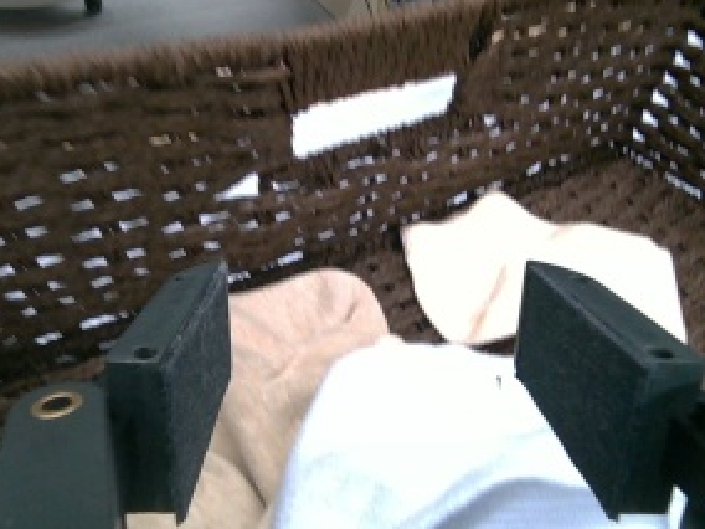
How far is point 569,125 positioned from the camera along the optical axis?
0.28m

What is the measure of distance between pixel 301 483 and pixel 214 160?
106 millimetres

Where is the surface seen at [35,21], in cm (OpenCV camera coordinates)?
(-93.4, -71.8, 153.0)

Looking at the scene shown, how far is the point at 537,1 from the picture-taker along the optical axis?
0.22 metres

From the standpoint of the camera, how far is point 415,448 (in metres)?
0.14

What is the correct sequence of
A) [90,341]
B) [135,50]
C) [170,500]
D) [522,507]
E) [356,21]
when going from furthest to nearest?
[90,341] > [356,21] > [135,50] > [522,507] > [170,500]

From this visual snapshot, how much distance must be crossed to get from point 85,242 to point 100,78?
0.180ft

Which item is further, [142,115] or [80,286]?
[80,286]

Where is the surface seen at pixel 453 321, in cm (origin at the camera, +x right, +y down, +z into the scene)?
(4.2, 2.4, 22.8)

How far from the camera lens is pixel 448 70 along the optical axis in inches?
8.39

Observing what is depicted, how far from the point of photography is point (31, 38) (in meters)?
1.47

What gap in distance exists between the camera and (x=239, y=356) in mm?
189

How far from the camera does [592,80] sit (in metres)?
0.27

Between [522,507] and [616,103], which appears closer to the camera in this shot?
[522,507]

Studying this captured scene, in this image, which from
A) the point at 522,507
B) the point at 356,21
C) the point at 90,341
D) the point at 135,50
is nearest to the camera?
the point at 522,507

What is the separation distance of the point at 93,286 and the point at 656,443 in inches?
6.92

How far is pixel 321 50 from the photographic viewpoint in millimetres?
176

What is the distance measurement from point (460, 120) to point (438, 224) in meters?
0.05

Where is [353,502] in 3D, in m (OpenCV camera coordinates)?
(0.000, 0.059, 0.132)

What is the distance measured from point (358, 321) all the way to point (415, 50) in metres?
0.10

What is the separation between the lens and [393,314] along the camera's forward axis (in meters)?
0.23

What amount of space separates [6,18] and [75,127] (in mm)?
1799

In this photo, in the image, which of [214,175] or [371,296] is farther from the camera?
[371,296]
